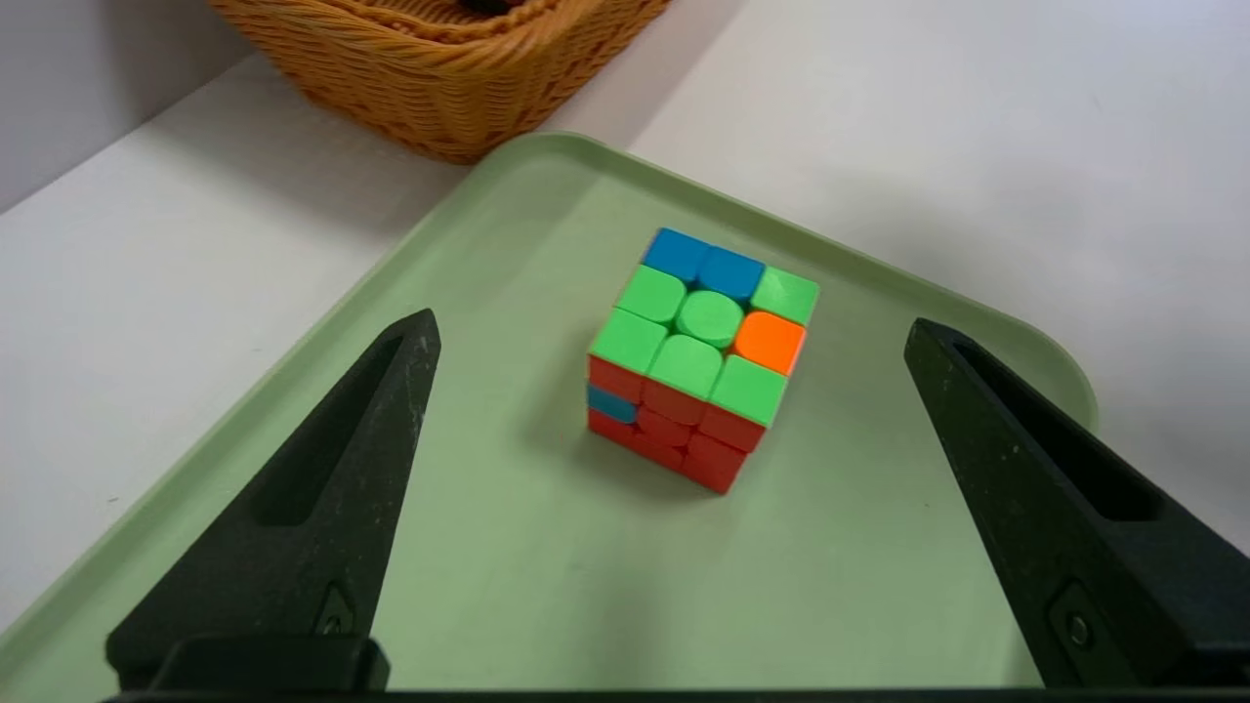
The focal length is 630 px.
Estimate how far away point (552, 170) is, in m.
0.30
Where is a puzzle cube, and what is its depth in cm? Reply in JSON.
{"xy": [704, 357], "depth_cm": 18.1}
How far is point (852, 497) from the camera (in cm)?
22.1
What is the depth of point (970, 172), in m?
0.32
